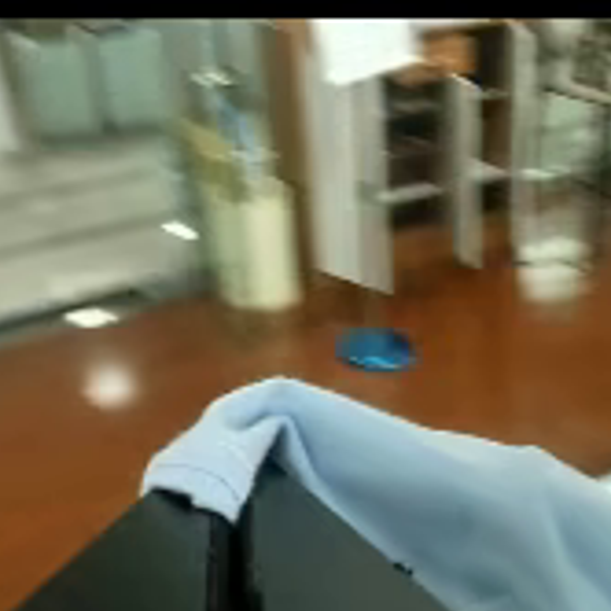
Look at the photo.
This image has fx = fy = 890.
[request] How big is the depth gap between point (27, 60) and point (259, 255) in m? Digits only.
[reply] 0.62
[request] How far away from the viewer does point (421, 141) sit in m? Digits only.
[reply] 3.34
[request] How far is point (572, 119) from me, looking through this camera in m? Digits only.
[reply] 3.72
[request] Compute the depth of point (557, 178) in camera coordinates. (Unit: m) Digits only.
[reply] 3.82
